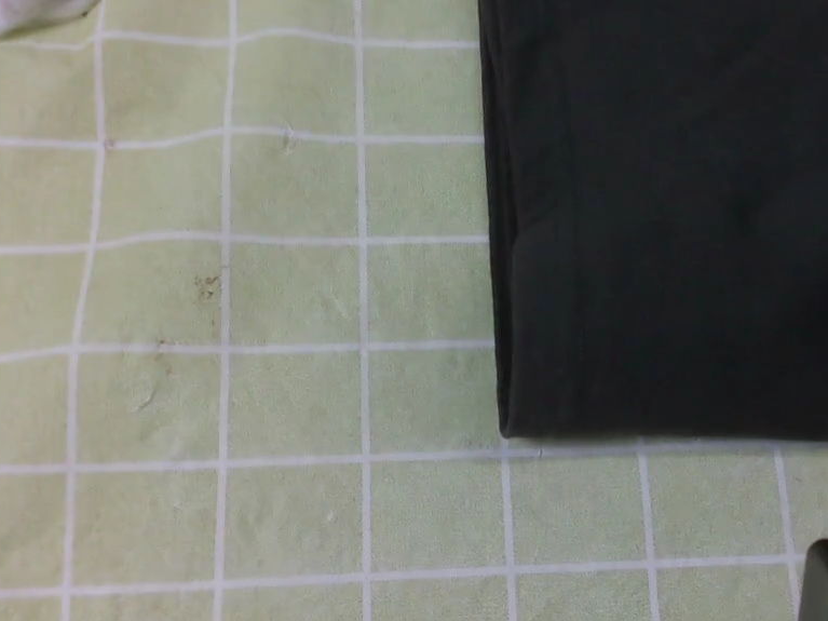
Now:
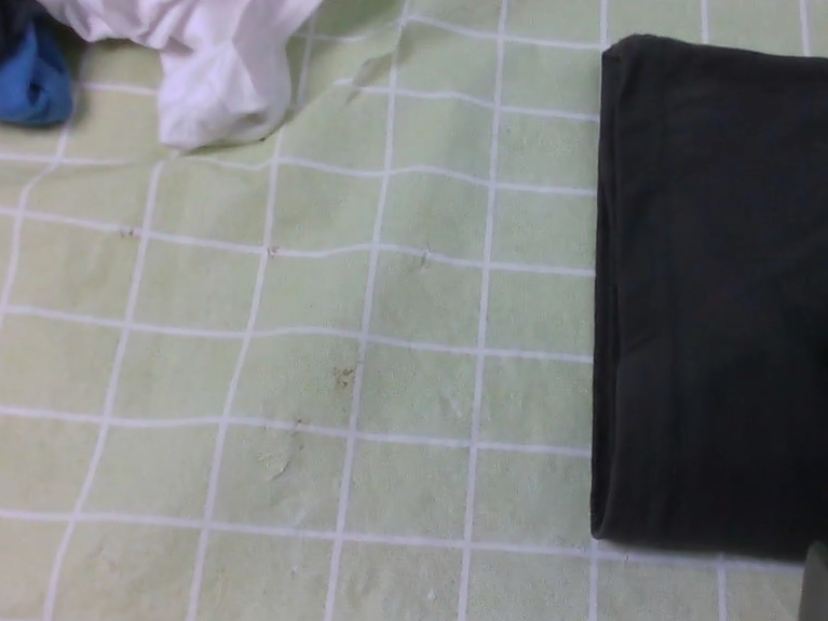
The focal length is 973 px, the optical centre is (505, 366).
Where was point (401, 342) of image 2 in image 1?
[269, 240]
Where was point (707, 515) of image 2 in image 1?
[623, 400]
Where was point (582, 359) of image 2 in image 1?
[477, 239]
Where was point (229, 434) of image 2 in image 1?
[83, 364]
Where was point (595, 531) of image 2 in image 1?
[503, 430]
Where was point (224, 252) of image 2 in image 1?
[52, 152]
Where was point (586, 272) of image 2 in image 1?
[475, 139]
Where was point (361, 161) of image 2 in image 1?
[201, 29]
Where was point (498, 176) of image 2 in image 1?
[364, 32]
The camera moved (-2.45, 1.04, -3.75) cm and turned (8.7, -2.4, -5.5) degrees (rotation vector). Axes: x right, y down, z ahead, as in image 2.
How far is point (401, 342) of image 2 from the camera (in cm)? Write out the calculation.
Same point in image 1: (269, 240)
Lens distortion: small
With the camera's turn undone = (269, 240) rotated by (-8.7, 2.4, 5.5) degrees = (320, 369)
Disparity in x = 320 - 401 = -81 px
Pixels from centre = 320 - 505 = -185 px
Depth = (focal length * move right - pixels from centre * move ahead) / disparity = (973 * (-2.45) - (-185) * (-3.75)) / (-81) = (-2383.85 - 693.75) / (-81) = -3077.6 / (-81) = 38.0 cm
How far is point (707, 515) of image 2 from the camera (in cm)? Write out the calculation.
Same point in image 1: (623, 400)
Lens distortion: small
With the camera's turn undone = (623, 400) rotated by (-8.7, 2.4, 5.5) degrees = (656, 564)
Disparity in x = 656 - 707 = -51 px
Pixels from centre = 656 - 505 = 151 px
Depth = (focal length * move right - pixels from centre * move ahead) / disparity = (973 * (-2.45) - 151 * (-3.75)) / (-51) = (-2383.85 - (-566.25)) / (-51) = -1817.6 / (-51) = 35.6 cm
